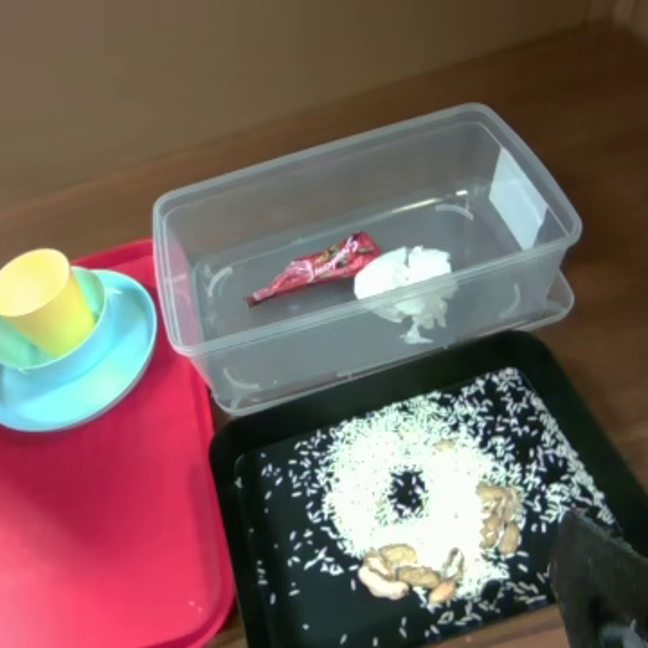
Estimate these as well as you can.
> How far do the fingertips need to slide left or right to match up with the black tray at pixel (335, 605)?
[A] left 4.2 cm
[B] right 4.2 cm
B
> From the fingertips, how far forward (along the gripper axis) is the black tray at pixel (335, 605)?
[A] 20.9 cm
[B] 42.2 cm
A
